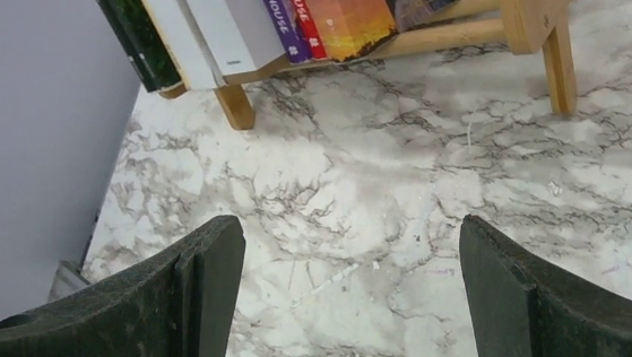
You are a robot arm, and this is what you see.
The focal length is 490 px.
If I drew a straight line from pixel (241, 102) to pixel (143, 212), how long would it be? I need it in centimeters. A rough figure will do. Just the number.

23

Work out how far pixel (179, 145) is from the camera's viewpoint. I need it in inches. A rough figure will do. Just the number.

26

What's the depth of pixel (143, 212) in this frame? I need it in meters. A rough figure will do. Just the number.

0.67

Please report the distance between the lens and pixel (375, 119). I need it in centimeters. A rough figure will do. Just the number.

45

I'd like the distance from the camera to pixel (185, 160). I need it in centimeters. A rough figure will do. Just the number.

63

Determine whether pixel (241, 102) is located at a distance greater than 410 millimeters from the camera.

yep

